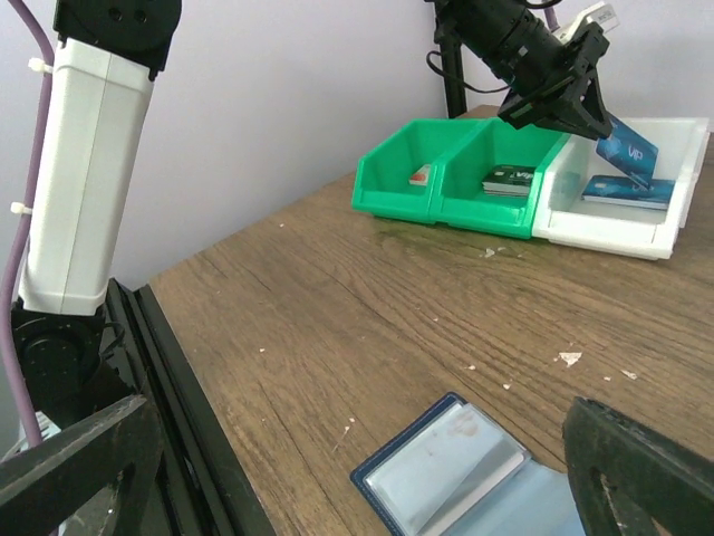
How much distance separates the camera from the surface at (x=653, y=481) (cm)? Use a full sentence.
=> Looking through the camera, the surface at (x=653, y=481) is about 6.7 cm away.
How much distance separates the camera from the surface at (x=666, y=135) (cm)? Use a full sentence.
=> Looking through the camera, the surface at (x=666, y=135) is about 47.2 cm away.
How much distance separates the camera from the surface at (x=200, y=389) (cm)? Use a full sentence.
=> Looking through the camera, the surface at (x=200, y=389) is about 43.0 cm away.
How much distance separates the camera from the surface at (x=111, y=242) (cm)? Use a full sentence.
=> Looking through the camera, the surface at (x=111, y=242) is about 33.1 cm away.
